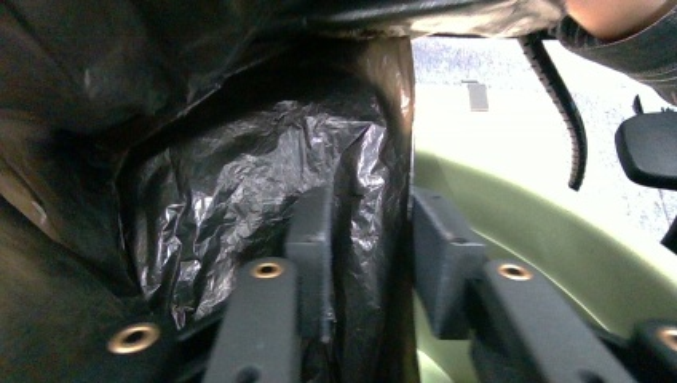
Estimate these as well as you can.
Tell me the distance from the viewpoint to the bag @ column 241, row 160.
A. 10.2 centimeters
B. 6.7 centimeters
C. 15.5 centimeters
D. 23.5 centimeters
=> A. 10.2 centimeters
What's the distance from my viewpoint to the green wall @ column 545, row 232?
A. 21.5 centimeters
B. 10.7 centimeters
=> B. 10.7 centimeters
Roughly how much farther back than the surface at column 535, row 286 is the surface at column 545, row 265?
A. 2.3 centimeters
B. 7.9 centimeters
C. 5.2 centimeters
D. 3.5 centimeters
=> C. 5.2 centimeters
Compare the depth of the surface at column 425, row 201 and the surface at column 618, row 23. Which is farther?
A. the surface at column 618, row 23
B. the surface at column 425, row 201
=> A. the surface at column 618, row 23
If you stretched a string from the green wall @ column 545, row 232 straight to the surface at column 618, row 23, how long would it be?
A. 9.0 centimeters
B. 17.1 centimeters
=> A. 9.0 centimeters
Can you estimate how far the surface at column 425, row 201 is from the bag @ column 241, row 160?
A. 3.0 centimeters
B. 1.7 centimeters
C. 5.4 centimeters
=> C. 5.4 centimeters
